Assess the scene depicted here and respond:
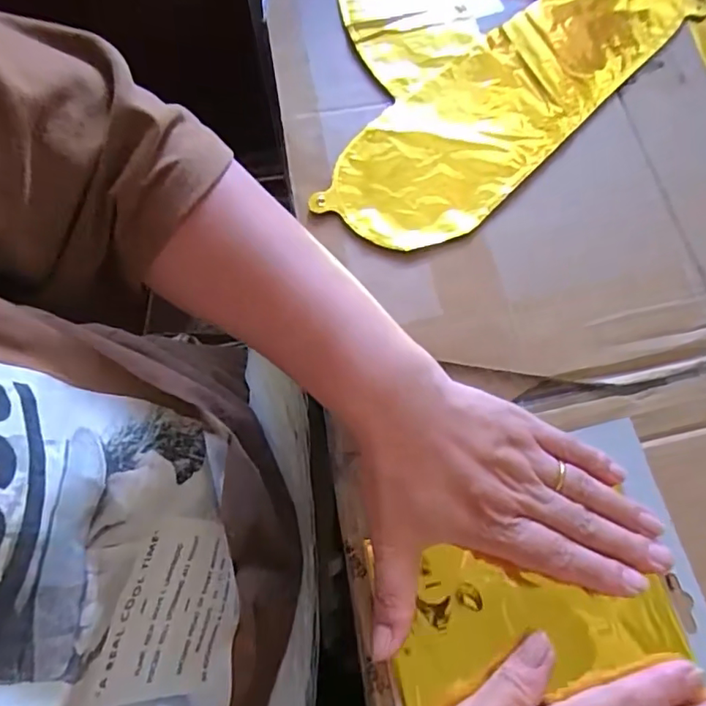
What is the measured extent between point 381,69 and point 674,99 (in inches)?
8.86

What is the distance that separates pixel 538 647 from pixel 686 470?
0.419 feet

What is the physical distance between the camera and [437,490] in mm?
269

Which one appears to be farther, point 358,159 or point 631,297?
point 358,159

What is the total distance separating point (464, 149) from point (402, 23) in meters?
0.131

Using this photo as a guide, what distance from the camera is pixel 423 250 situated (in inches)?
13.89

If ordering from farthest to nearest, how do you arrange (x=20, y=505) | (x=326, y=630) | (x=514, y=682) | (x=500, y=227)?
(x=326, y=630)
(x=500, y=227)
(x=514, y=682)
(x=20, y=505)

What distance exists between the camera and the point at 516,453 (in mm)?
280

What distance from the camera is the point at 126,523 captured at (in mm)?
262

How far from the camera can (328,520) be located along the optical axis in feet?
1.905

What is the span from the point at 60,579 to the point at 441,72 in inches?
15.60

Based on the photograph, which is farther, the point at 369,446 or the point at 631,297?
the point at 631,297

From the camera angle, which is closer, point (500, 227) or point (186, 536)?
point (186, 536)

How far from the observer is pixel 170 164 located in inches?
10.32

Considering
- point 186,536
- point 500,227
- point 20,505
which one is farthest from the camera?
point 500,227

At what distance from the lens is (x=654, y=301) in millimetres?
331

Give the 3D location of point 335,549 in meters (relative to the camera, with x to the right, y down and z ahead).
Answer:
(-0.014, 0.197, 0.577)

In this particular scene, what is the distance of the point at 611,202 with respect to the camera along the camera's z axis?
351mm

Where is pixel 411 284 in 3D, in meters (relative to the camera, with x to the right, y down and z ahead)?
(0.039, -0.044, 0.344)

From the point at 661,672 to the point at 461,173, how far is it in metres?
0.311

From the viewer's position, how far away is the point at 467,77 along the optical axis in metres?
0.401

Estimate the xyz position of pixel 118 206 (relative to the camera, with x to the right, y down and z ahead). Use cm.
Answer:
(-10.4, -6.7, 25.9)

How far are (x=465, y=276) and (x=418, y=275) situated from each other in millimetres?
30
